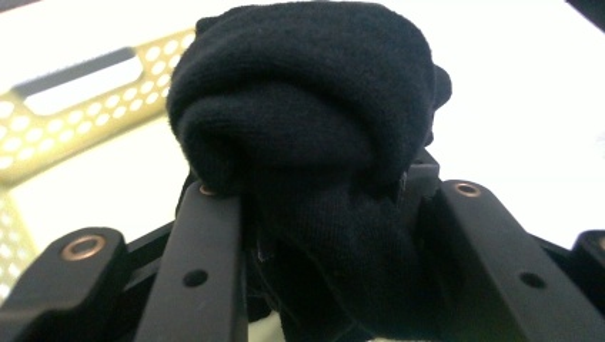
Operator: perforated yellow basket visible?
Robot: Yep
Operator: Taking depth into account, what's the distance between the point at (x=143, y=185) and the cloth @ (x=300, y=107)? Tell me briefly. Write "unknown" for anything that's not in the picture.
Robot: approx 246 millimeters
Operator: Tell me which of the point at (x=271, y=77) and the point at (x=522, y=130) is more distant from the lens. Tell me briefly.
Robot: Probably the point at (x=522, y=130).
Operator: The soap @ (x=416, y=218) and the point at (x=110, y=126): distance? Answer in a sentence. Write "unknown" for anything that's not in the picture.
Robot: unknown
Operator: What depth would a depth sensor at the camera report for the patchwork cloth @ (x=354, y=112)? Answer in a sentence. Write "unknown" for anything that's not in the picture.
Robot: unknown
